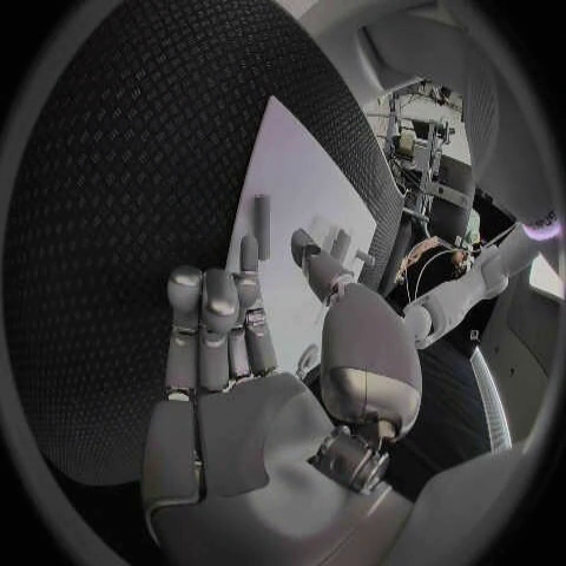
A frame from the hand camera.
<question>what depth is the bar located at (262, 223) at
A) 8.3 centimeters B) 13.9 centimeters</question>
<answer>B)</answer>
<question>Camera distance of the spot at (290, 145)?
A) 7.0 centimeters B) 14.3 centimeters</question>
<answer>B)</answer>
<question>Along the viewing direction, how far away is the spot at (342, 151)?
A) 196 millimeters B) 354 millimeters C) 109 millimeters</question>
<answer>A)</answer>
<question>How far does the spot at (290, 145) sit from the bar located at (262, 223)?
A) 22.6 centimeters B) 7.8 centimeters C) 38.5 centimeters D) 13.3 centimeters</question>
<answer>B)</answer>
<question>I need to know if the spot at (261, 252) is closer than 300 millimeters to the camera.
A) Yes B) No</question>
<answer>A)</answer>
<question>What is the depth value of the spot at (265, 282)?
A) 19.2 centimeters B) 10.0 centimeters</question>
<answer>A)</answer>
